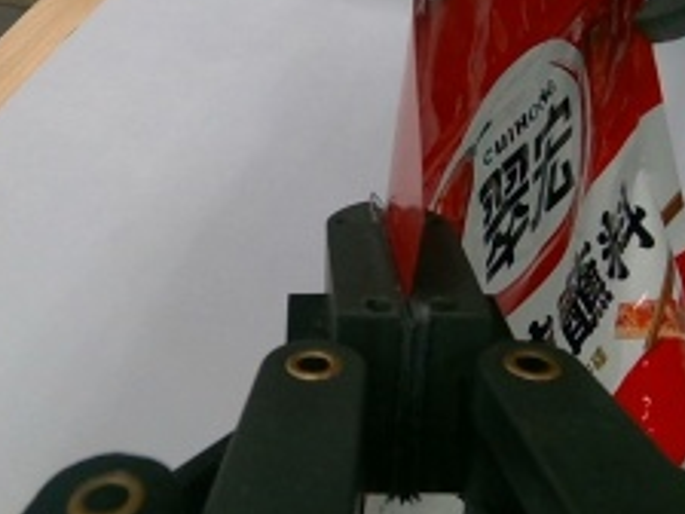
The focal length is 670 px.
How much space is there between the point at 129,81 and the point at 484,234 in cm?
34.1

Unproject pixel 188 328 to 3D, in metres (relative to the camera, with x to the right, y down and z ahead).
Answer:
(-0.073, 0.033, 0.312)

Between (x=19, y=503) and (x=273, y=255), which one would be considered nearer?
(x=19, y=503)

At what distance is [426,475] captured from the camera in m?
0.085

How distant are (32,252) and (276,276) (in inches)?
5.50

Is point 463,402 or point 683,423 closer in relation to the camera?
point 463,402

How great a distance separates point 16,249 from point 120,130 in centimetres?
9.4

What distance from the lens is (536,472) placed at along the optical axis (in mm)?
61

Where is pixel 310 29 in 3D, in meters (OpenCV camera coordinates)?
(-0.021, -0.148, 0.423)

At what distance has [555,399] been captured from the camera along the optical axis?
0.224ft

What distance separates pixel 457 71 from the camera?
114mm

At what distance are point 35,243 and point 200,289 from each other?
105 millimetres

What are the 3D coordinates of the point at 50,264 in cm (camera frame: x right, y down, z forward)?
(-15.5, 0.4, 34.5)

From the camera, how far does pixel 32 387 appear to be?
307 millimetres

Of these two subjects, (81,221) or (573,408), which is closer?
(573,408)

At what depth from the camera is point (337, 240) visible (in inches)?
4.20

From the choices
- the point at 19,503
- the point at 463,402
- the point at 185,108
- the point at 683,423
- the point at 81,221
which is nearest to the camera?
the point at 463,402

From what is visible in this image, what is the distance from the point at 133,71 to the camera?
423 mm

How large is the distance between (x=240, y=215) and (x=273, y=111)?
7.6 cm

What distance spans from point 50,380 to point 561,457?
294 millimetres

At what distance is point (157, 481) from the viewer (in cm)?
6.0

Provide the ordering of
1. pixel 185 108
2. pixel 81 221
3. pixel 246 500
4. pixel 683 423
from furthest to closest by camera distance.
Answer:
1. pixel 185 108
2. pixel 81 221
3. pixel 683 423
4. pixel 246 500

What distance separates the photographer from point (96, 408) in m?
0.296
